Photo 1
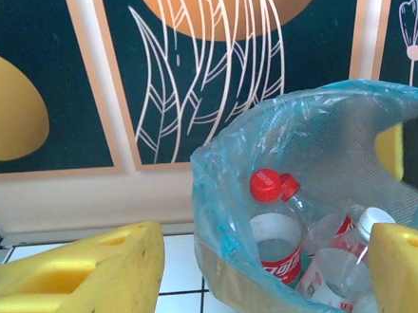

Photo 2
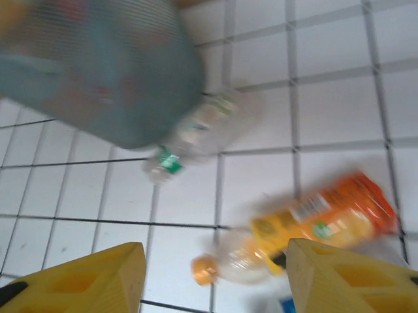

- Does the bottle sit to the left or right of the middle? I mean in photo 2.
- right
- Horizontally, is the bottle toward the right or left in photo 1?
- right
